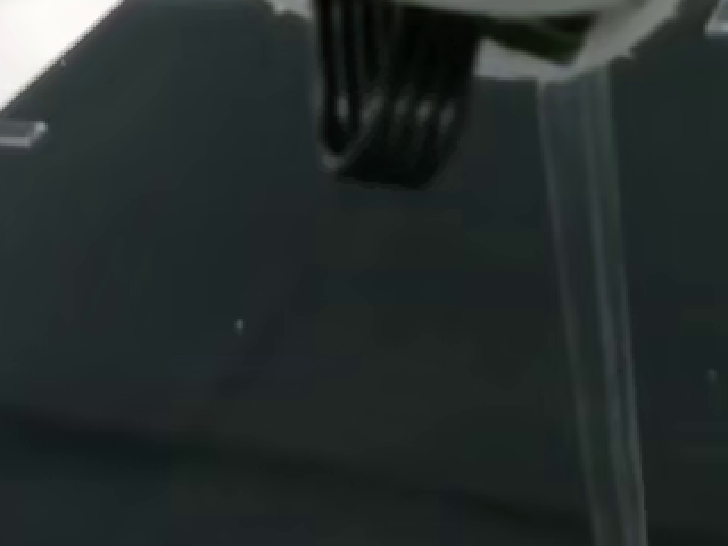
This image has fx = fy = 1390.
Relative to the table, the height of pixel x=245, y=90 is 0cm.
